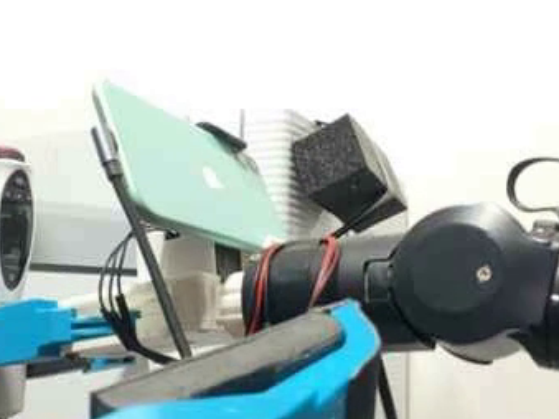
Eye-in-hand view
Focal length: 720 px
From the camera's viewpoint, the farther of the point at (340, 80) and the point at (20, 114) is the point at (20, 114).
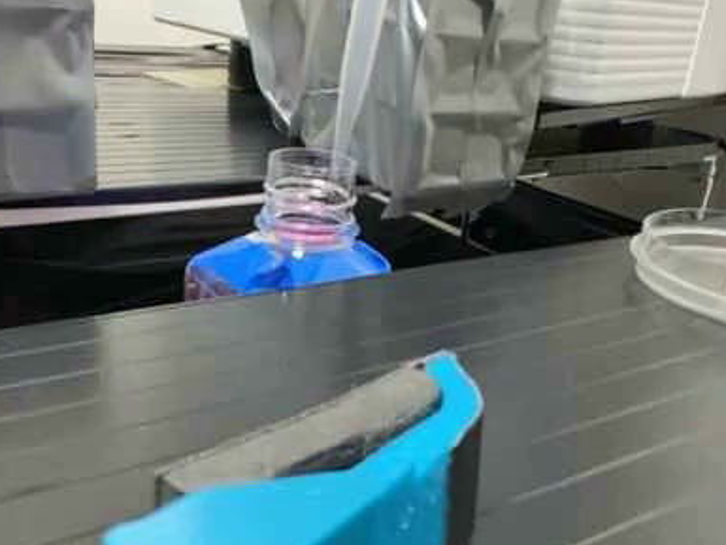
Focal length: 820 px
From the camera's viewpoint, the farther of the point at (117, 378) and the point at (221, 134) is the point at (221, 134).
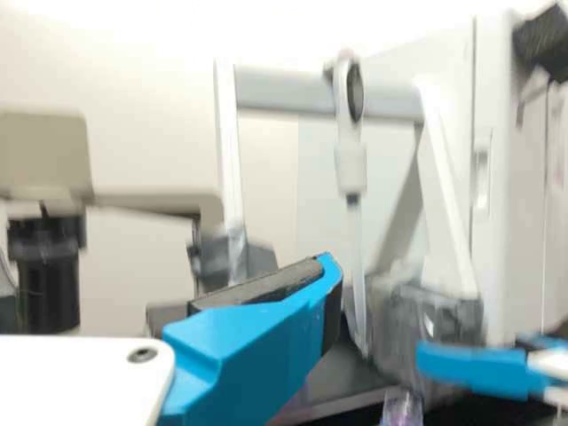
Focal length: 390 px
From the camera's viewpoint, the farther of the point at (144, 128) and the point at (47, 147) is the point at (144, 128).
